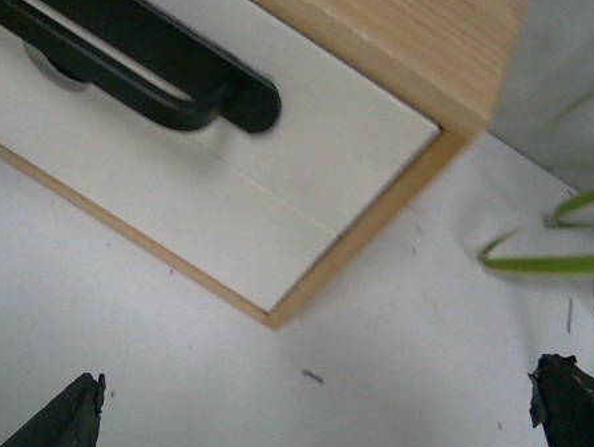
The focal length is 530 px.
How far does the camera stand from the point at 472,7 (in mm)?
234

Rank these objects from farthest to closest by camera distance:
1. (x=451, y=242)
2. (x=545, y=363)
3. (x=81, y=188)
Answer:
(x=451, y=242), (x=81, y=188), (x=545, y=363)

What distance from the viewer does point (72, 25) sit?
0.711ft

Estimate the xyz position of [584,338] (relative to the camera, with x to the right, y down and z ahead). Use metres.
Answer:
(0.253, 0.103, 0.483)

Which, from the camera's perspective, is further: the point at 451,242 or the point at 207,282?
the point at 451,242

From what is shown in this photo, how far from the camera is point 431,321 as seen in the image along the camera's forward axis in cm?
42.1

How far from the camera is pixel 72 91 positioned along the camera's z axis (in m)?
0.27

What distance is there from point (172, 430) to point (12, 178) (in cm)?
19.4

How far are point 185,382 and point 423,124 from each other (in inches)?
8.17

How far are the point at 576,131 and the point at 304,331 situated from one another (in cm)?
35.8

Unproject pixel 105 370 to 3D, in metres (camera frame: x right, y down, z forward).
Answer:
(-0.112, 0.086, 0.297)

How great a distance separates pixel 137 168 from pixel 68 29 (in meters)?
0.10

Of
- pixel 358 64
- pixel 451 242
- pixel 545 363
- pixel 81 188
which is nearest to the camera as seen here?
pixel 545 363

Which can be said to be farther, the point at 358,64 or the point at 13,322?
the point at 13,322

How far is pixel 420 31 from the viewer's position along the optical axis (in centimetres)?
20.5

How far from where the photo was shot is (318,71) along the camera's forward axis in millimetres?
203

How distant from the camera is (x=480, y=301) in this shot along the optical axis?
0.46 m

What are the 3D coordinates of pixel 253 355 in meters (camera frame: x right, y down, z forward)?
(-0.029, 0.087, 0.342)

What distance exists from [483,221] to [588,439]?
1.447ft

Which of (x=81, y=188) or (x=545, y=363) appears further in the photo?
(x=81, y=188)

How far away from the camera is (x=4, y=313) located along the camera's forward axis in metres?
0.29

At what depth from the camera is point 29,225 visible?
32.5 cm

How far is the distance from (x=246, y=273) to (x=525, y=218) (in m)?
0.34
